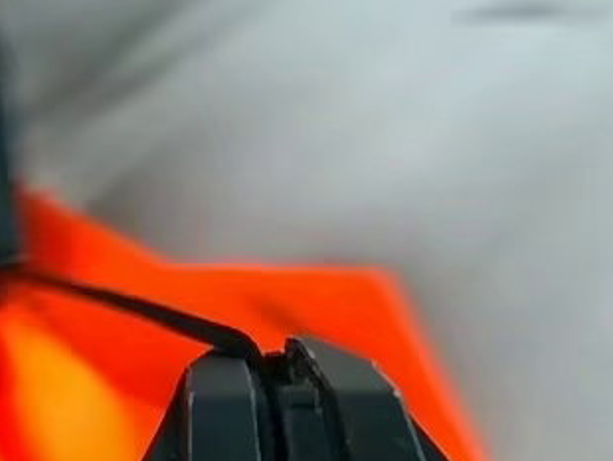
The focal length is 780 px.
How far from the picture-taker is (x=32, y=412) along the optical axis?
13.1cm

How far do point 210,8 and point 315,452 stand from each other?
0.873 ft

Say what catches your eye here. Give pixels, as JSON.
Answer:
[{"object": "thin cord", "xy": [139, 311]}]

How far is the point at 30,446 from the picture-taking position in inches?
5.10

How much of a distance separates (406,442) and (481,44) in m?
0.263

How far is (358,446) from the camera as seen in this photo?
0.070m

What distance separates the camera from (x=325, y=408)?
0.076m

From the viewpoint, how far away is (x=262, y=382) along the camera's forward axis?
0.081 meters

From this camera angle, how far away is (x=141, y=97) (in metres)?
0.283

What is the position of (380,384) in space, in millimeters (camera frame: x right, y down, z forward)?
(7, 16, 80)

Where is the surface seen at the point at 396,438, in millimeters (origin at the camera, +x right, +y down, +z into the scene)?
(8, 19, 72)

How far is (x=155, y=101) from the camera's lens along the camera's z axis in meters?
0.283

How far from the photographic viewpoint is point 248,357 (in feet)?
0.283

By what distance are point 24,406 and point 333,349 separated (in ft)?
0.237
